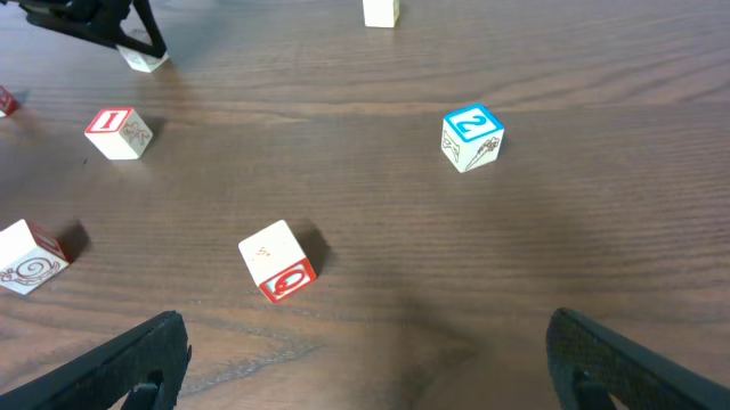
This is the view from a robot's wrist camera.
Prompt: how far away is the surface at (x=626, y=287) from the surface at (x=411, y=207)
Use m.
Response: The distance from the surface at (x=411, y=207) to the surface at (x=626, y=287) is 0.129 m.

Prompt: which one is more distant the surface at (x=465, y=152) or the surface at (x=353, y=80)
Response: Depth comparison of the surface at (x=465, y=152) and the surface at (x=353, y=80): the farther is the surface at (x=353, y=80).

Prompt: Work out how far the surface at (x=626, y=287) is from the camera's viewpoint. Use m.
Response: Looking through the camera, the surface at (x=626, y=287) is about 0.201 m away.

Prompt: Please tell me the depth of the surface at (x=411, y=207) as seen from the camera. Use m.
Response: The range from the camera to the surface at (x=411, y=207) is 0.246 m.

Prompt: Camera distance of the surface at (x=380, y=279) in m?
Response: The distance between the lens and the surface at (x=380, y=279) is 0.220 m.

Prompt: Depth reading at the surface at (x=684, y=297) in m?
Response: The photo places the surface at (x=684, y=297) at a depth of 0.194 m.

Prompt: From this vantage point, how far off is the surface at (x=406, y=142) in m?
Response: The scene depth at the surface at (x=406, y=142) is 0.281 m.

